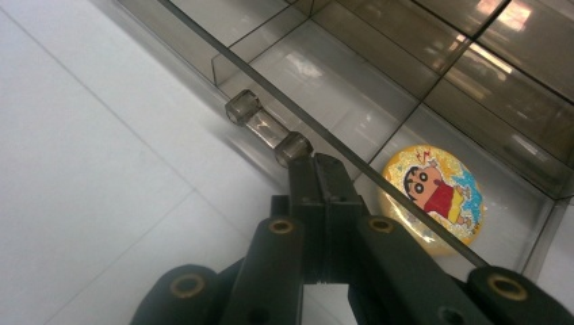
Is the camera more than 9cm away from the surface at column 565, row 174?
Yes
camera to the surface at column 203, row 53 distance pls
13.8cm
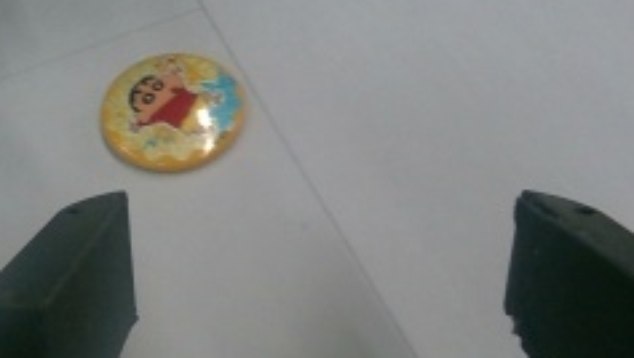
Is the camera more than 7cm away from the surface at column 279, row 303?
Yes
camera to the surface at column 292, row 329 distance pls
14.6cm
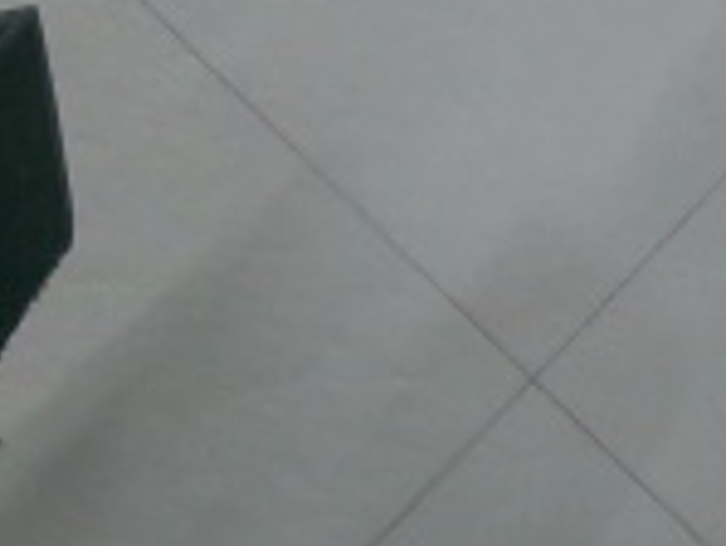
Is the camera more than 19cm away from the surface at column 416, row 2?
No
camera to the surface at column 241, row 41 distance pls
13.6cm
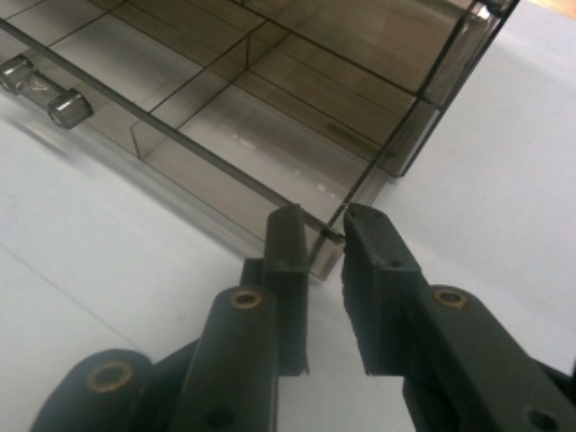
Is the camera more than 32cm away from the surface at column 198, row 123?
No
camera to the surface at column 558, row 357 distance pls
13.2cm
